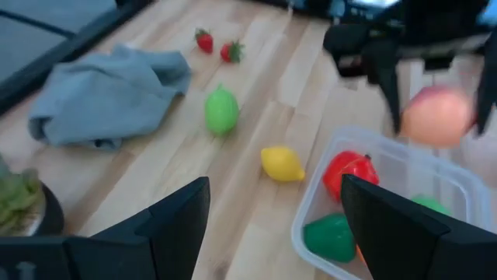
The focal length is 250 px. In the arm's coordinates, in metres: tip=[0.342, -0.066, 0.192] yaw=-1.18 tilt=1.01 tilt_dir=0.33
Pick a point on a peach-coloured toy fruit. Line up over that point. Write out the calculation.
Peach-coloured toy fruit: pixel (437, 115)
Spot straight below the gripper: (244, 275)
Error right in the picture ≈ 0.128 m
Error up in the picture ≈ 0.075 m
Picture right, in the arm's axes = (cos(yaw), sin(yaw)) = (cos(-1.18), sin(-1.18)) = (0.381, -0.925)
Picture up, in the arm's axes = (-sin(yaw), cos(yaw)) = (0.925, 0.381)
Move = error right × picture right + error up × picture up = 0.128 × (0.381, -0.925) + 0.075 × (0.925, 0.381) = (0.118, -0.090) m
New position = tip + move = (0.342, -0.066) + (0.118, -0.090) = (0.460, -0.156) m
Distance to move = √(0.118² + (-0.090)²) = 0.148 m
Lined up before the move (within 0.02 m)? 0.148 ≥ 0.02, so no
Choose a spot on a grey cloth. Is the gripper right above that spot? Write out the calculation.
Grey cloth: pixel (102, 102)
Spot straight below the gripper: (244, 275)
Error right in the picture ≈ -0.194 m
Error up in the picture ≈ 0.195 m
Picture right, in the arm's axes = (cos(yaw), sin(yaw)) = (cos(-1.18), sin(-1.18)) = (0.381, -0.925)
Picture up, in the arm's axes = (-sin(yaw), cos(yaw)) = (0.925, 0.381)
Move = error right × picture right + error up × picture up = -0.194 × (0.381, -0.925) + 0.195 × (0.925, 0.381) = (0.106, 0.254) m
New position = tip + move = (0.342, -0.066) + (0.106, 0.254) = (0.448, 0.188) m
Distance to move = √(0.106² + 0.254²) = 0.275 m
Lined up (within 0.02 m)? 0.275 ≥ 0.02, so no
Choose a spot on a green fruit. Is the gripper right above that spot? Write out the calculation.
Green fruit: pixel (328, 237)
Spot straight below the gripper: (244, 275)
Error right in the picture ≈ 0.081 m
Error up in the picture ≈ 0.026 m
Picture right, in the arm's axes = (cos(yaw), sin(yaw)) = (cos(-1.18), sin(-1.18)) = (0.381, -0.925)
Picture up, in the arm's axes = (-sin(yaw), cos(yaw)) = (0.925, 0.381)
Move = error right × picture right + error up × picture up = 0.081 × (0.381, -0.925) + 0.026 × (0.925, 0.381) = (0.055, -0.065) m
New position = tip + move = (0.342, -0.066) + (0.055, -0.065) = (0.397, -0.131) m
Distance to move = √(0.055² + (-0.065)²) = 0.085 m
Lined up (within 0.02 m)? 0.085 ≥ 0.02, so no
